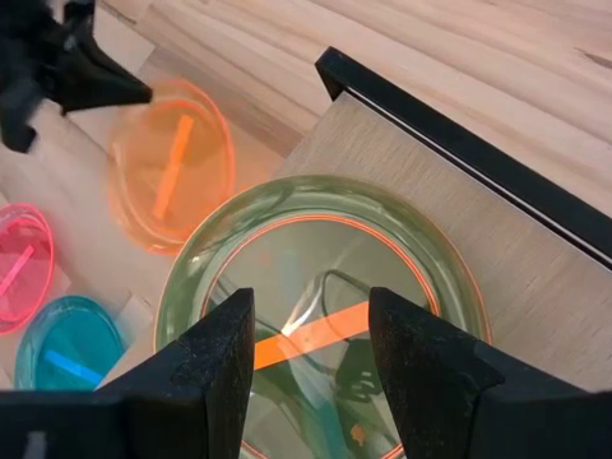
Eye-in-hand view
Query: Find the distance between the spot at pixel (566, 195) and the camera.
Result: 0.149 metres
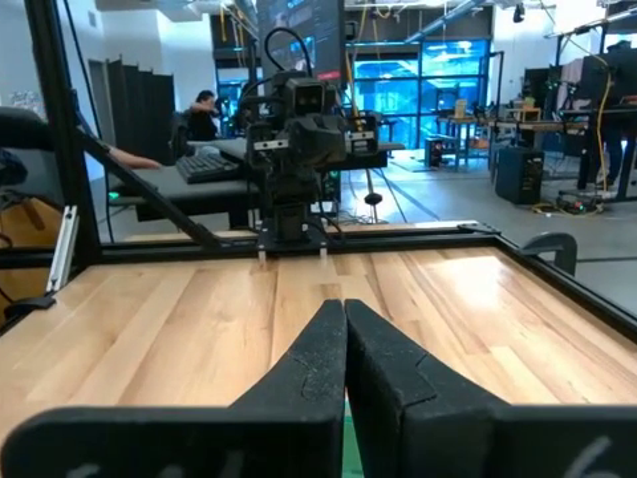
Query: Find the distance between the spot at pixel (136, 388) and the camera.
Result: 0.407 metres
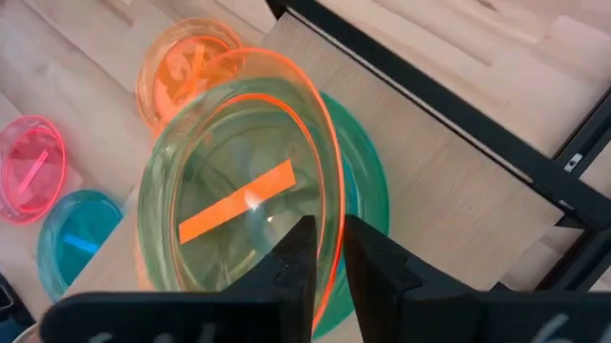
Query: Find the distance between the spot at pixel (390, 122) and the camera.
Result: 0.183 metres
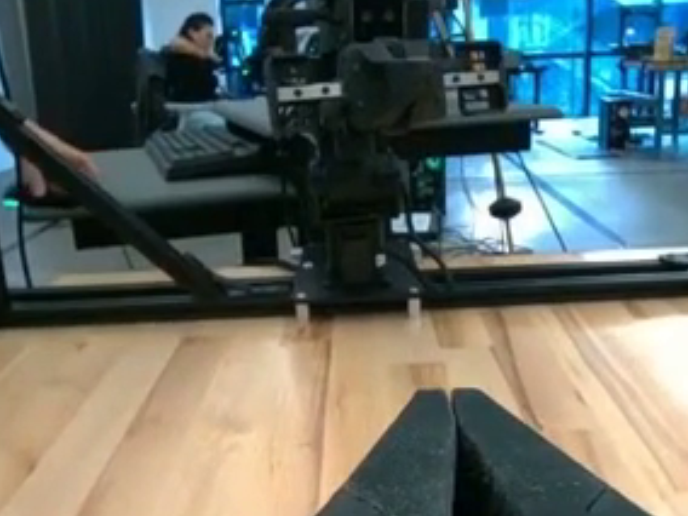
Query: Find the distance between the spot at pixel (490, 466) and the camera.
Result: 0.081 metres
